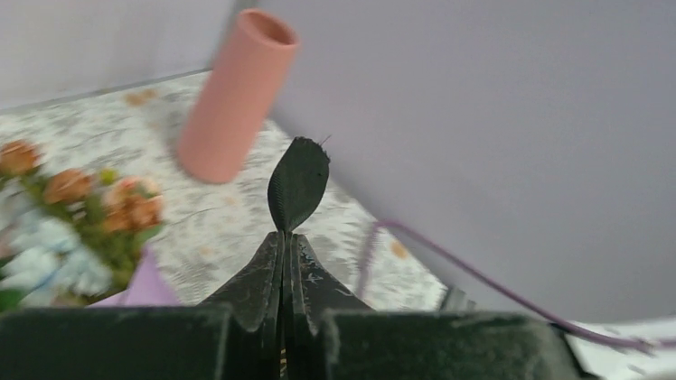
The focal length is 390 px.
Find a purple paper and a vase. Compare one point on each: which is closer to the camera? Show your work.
Purple paper: at (147, 292), depth ≈ 43.6 cm
Vase: at (254, 59), depth ≈ 51.4 cm
Comparison: 43.6 < 51.4
Answer: purple paper
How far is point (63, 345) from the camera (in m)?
0.031
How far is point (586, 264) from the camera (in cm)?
66.1
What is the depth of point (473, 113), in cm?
66.8
